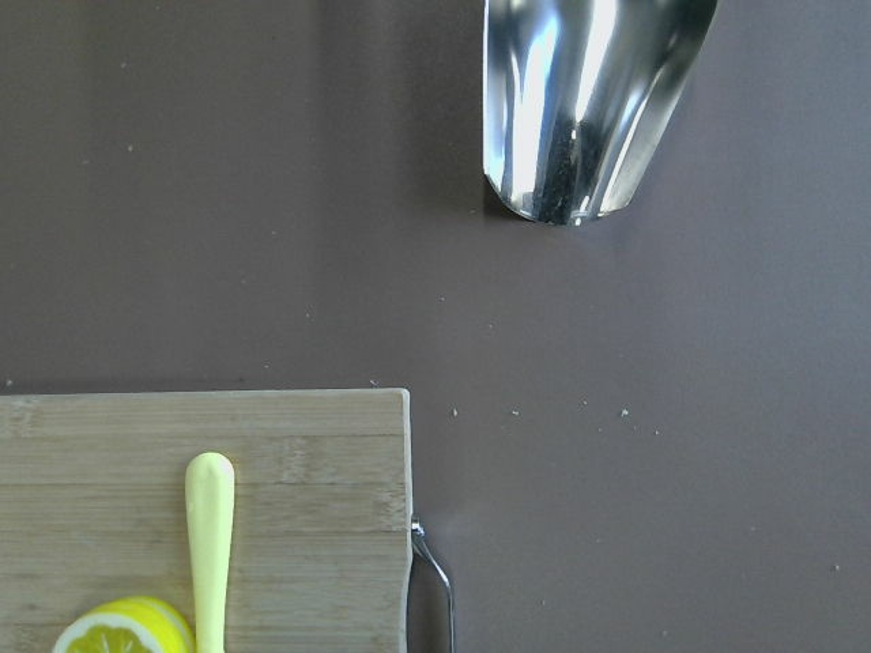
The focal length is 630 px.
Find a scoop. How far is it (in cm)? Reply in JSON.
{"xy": [585, 75], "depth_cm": 28.5}
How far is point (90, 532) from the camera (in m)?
0.300
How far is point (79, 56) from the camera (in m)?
0.321
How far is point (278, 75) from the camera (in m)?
0.315
